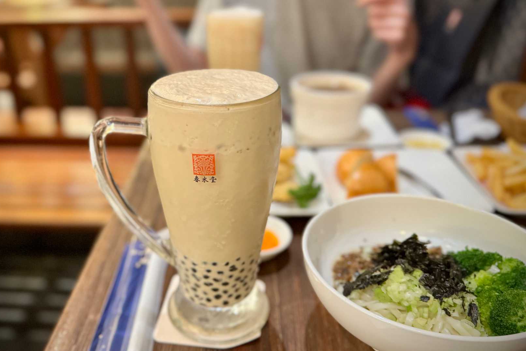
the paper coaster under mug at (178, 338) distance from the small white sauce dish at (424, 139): 476 millimetres
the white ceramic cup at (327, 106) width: 111 millimetres
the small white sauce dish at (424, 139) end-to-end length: 71 millimetres
